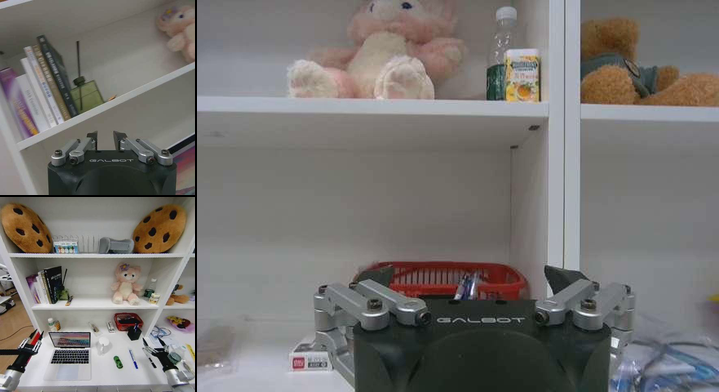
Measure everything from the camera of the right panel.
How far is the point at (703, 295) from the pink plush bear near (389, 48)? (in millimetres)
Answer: Estimated: 721 millimetres.
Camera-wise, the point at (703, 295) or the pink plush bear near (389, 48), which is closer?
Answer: The pink plush bear near (389, 48) is the nearer one.
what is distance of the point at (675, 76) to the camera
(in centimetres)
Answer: The camera is 52.2 centimetres from the point at (675, 76).
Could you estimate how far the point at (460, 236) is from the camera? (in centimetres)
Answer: It's about 60.9 centimetres away.
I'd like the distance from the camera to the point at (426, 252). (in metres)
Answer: Looks like 0.608 metres.
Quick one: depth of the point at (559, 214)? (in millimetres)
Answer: I'd say 372 millimetres.
